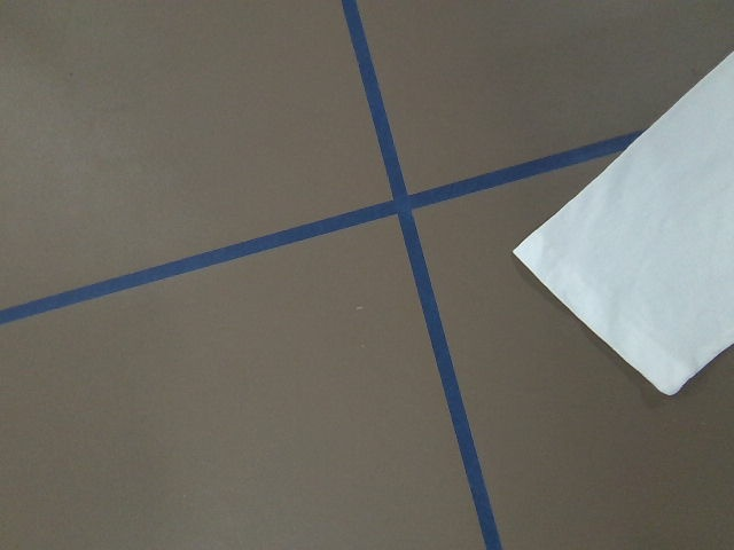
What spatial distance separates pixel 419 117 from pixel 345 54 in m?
0.068

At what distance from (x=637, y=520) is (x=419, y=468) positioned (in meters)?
0.137

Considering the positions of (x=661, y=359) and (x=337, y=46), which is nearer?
(x=661, y=359)

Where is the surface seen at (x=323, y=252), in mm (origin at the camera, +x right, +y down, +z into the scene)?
(-29, -17, 358)

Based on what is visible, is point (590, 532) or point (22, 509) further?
point (22, 509)

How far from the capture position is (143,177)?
0.373 meters

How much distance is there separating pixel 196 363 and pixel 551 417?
235 mm

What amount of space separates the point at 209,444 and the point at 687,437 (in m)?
0.306

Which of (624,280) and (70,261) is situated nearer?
(624,280)

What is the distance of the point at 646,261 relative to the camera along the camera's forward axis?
1.106 ft

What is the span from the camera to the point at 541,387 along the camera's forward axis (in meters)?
0.339

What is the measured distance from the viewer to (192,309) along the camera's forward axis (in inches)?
14.33

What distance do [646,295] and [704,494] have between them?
0.127 metres

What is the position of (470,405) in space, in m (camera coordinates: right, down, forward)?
(0.066, 0.082, 0.343)

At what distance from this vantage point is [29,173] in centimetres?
38.2

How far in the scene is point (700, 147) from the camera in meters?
0.339

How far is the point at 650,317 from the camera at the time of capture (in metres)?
0.334

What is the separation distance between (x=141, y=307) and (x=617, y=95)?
34.8 cm

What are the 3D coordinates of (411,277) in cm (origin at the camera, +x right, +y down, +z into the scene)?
(2.9, 0.0, 35.2)

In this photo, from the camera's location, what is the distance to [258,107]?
36.9 centimetres

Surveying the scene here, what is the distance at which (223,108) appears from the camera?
14.61 inches
